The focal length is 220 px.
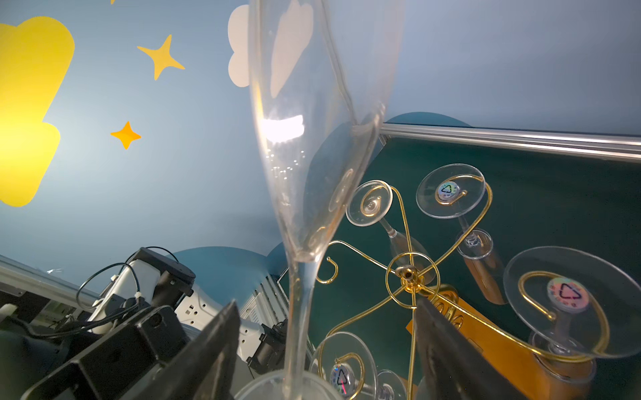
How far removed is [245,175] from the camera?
29.71 inches

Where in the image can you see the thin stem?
(295,328)

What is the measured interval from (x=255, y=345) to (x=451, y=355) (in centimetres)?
56.0

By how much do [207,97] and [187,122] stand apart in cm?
8.7

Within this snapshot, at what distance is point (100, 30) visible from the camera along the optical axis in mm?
516

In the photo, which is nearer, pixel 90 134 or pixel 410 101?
pixel 90 134

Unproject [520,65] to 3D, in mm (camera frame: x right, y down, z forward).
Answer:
(411, -227, 466)

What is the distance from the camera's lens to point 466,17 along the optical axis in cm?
46.9

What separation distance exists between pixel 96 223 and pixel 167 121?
309mm

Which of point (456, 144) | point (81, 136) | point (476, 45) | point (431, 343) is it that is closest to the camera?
point (431, 343)

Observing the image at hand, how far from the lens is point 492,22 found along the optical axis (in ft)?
1.462

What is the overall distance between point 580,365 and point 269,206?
0.757m

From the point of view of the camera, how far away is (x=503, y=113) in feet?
1.858

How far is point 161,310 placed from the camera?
15.3 cm

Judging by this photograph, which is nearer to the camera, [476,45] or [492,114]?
[476,45]

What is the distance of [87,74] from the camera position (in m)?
0.522

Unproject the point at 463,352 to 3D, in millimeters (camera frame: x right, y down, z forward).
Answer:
(41, 47, 66)

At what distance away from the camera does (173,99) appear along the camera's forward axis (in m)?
0.613
